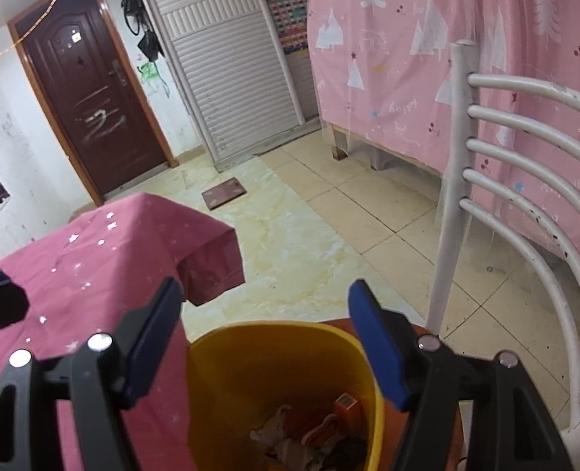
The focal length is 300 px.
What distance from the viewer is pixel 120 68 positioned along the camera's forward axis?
1.931 m

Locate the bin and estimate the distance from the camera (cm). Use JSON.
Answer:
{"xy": [239, 371], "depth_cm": 33.3}

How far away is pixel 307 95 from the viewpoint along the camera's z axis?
212.4 cm

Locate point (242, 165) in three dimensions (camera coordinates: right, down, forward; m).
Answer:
(-0.345, -0.516, 2.127)

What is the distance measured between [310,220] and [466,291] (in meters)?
0.806

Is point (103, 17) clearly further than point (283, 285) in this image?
Yes

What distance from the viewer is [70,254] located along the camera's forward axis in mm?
287

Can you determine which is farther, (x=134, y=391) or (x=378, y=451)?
(x=378, y=451)

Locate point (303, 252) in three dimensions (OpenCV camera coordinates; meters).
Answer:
(0.057, 0.073, 1.305)

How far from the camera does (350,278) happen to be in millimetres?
1126

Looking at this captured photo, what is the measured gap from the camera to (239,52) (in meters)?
1.725

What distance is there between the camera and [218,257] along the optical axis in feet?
1.586

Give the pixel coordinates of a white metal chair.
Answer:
[524, 197]

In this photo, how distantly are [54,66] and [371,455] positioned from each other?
117.06 inches

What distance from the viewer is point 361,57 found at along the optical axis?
113.2 cm

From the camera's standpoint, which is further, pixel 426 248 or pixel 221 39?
pixel 221 39

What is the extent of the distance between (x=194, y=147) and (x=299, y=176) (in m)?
1.284

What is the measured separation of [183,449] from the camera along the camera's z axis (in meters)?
0.187

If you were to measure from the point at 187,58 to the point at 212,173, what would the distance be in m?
0.888
